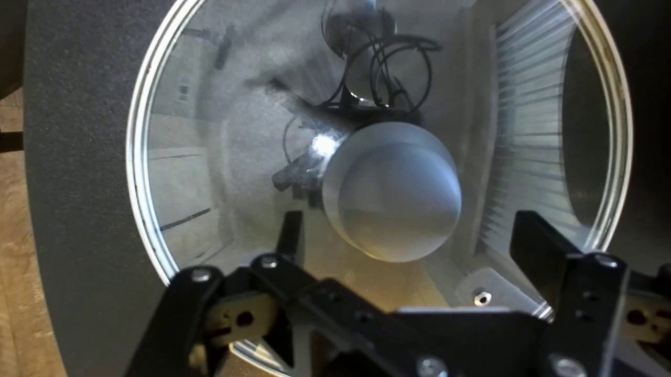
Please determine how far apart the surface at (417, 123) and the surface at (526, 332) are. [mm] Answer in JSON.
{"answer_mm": 136}

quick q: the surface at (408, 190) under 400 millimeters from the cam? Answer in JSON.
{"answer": true}

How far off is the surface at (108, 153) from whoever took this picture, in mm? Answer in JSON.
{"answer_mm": 209}

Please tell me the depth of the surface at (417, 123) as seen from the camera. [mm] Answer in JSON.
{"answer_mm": 206}

